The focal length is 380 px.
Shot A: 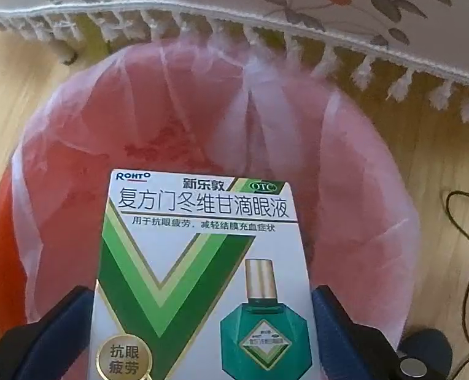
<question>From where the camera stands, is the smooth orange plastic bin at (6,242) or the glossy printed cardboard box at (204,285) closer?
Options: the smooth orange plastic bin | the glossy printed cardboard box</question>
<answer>the glossy printed cardboard box</answer>
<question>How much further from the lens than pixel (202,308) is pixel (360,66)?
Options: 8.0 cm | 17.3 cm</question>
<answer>8.0 cm</answer>
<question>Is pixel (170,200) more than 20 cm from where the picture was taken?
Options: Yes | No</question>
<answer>No</answer>
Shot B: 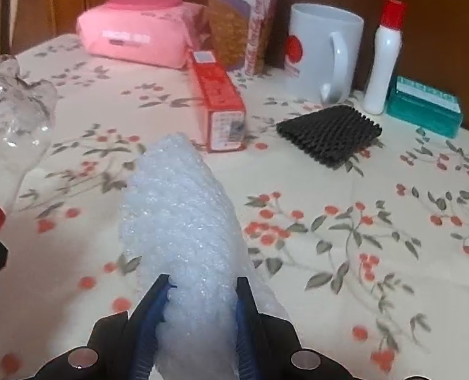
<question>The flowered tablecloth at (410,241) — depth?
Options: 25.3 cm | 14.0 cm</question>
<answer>25.3 cm</answer>
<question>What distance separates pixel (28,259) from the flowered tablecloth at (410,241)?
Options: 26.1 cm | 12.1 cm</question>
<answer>26.1 cm</answer>
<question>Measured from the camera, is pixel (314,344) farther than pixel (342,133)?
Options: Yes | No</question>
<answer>No</answer>
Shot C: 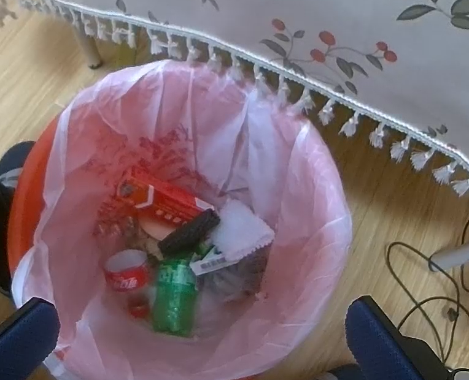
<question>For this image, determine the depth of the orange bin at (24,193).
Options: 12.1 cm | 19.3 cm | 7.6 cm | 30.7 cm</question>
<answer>30.7 cm</answer>
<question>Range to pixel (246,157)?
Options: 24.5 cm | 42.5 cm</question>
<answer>42.5 cm</answer>
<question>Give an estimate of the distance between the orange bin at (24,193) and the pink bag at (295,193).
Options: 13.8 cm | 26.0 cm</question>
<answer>26.0 cm</answer>
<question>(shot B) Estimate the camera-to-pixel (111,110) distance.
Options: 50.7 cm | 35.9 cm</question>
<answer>35.9 cm</answer>
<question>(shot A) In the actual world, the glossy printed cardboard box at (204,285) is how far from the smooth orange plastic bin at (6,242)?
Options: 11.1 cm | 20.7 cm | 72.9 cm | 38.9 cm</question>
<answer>20.7 cm</answer>
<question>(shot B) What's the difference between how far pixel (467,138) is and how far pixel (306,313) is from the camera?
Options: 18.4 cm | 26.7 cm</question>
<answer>18.4 cm</answer>
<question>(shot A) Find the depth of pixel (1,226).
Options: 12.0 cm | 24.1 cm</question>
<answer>24.1 cm</answer>
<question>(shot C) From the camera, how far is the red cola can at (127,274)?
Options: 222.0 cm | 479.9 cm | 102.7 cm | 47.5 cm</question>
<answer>47.5 cm</answer>
